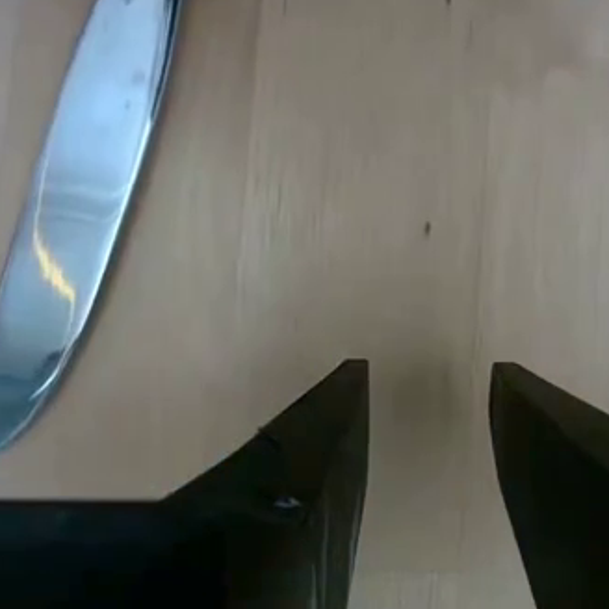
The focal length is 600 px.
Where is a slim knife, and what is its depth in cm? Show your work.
Location: (110, 101)
Endpoints: (33, 185), (123, 214)
Size in pixels = sqrt((123 - 33)**2 + (214 - 185)**2) = 95 px
Physical size ~ 1.8 cm
Depth = focal length * physical size / size in pixels = 600 * 1.8 / 95 = 11.4 cm
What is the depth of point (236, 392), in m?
0.114
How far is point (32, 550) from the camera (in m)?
0.035
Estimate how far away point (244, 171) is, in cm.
11.6
